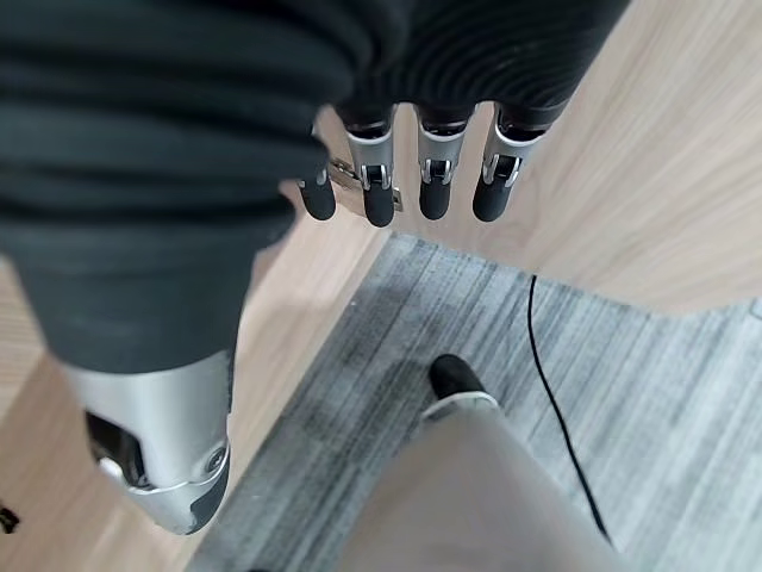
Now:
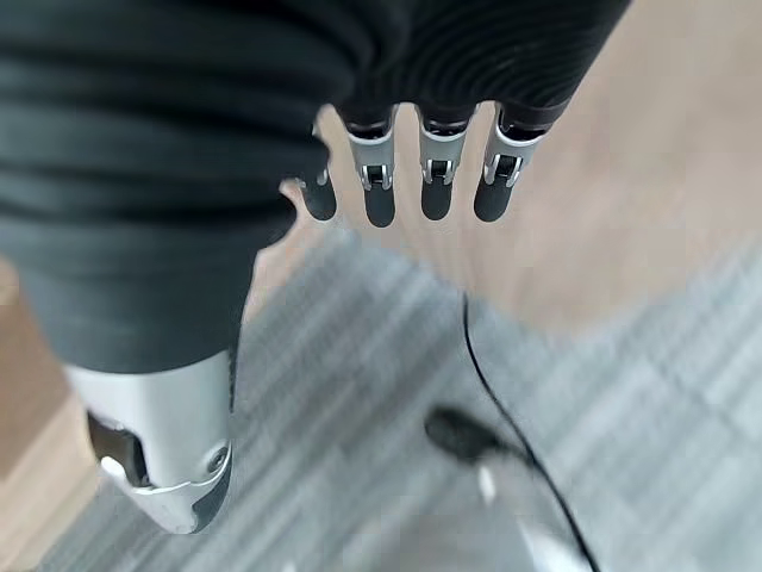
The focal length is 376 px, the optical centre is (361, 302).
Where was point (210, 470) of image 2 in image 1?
on the gripper
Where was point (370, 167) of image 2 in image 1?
on the gripper
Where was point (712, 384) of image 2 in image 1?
out of view
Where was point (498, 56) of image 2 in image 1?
on the gripper
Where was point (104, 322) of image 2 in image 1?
on the gripper
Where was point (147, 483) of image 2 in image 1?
on the gripper
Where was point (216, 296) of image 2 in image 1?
on the gripper
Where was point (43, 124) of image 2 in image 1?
on the gripper
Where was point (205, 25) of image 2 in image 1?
on the gripper
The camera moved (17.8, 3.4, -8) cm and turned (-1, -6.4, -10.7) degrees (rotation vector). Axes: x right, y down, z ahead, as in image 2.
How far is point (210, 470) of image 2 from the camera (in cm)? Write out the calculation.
In image 1: it moves with the camera, so can't triangulate
Depth ~ 9.6 cm
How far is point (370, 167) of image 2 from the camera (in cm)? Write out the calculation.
In image 1: it moves with the camera, so can't triangulate
Depth ~ 14.1 cm
